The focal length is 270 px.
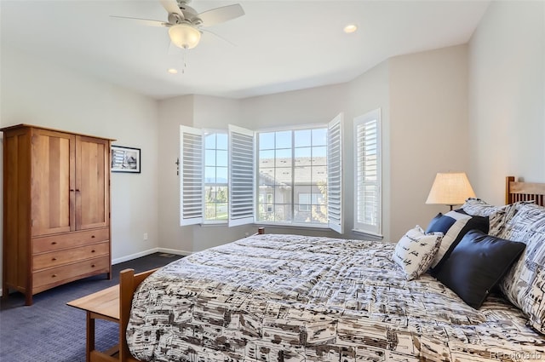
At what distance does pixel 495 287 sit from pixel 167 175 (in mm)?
4841

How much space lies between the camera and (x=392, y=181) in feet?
11.1

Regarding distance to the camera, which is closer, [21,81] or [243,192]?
[21,81]

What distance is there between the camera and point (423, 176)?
3.28m

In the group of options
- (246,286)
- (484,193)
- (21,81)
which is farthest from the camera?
(21,81)

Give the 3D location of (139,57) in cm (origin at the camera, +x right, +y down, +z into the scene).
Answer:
(-165, -153, 338)

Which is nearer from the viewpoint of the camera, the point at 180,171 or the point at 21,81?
the point at 21,81

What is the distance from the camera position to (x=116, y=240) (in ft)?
14.4

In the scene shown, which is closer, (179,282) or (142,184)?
(179,282)

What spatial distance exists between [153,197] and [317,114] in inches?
129

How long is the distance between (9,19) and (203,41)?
1.81 metres

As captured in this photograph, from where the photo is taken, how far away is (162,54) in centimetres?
333

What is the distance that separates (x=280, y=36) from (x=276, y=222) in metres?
2.95

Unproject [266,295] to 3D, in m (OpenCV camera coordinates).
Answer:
(-0.03, 0.58, 1.40)

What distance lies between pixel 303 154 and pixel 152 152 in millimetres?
2761

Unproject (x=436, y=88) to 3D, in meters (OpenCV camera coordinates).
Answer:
(1.94, -1.10, 3.23)

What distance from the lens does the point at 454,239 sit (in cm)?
164

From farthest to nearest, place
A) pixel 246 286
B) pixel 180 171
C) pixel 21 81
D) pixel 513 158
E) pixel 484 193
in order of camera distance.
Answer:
pixel 180 171 → pixel 21 81 → pixel 484 193 → pixel 513 158 → pixel 246 286

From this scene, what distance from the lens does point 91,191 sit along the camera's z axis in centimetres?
354

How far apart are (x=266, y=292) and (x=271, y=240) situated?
128 cm

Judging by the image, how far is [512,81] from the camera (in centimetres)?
211

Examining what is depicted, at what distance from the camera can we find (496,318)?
3.66ft

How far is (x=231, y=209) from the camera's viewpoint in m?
4.50
